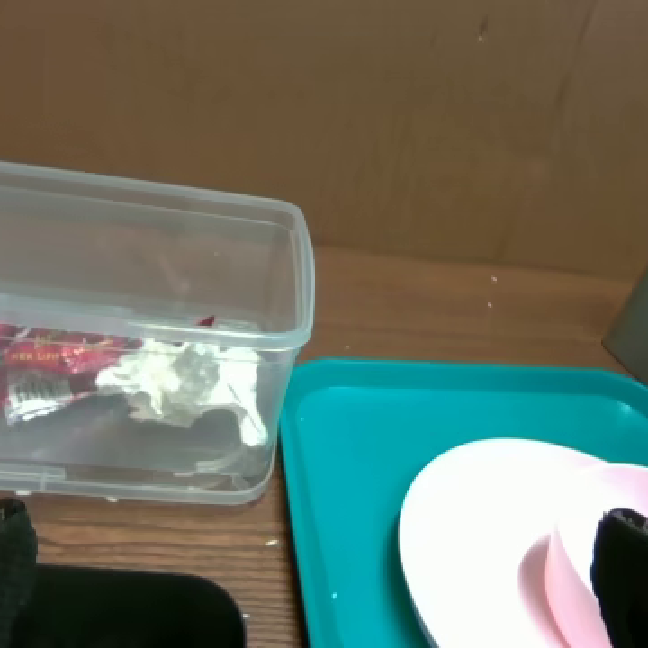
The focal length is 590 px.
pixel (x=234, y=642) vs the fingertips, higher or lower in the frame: lower
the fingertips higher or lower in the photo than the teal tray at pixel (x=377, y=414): lower
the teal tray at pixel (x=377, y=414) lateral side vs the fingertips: right
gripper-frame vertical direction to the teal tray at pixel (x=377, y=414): down
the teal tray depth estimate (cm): 39
